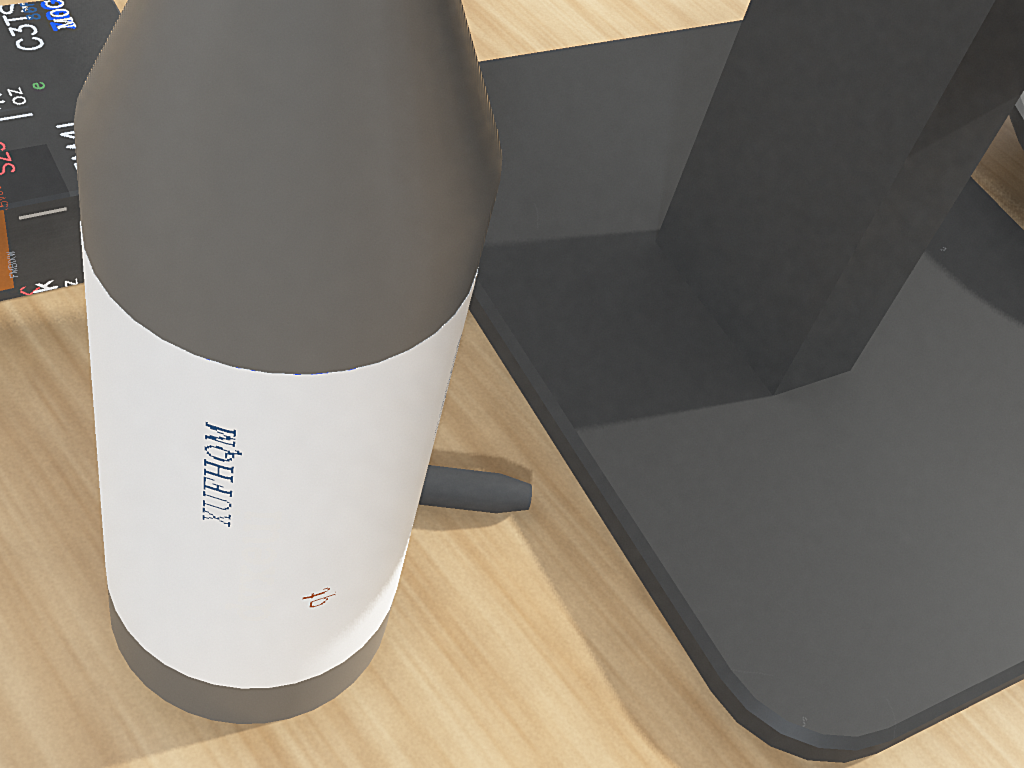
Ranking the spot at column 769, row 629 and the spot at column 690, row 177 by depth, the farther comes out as the spot at column 690, row 177.
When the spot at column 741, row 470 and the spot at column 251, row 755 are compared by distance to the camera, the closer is the spot at column 251, row 755.
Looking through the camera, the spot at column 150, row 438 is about 182 mm away.
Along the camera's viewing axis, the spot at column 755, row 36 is 283 mm out.
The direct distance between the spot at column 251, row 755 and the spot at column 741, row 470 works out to 125 mm.
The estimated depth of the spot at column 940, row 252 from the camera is 359 mm.
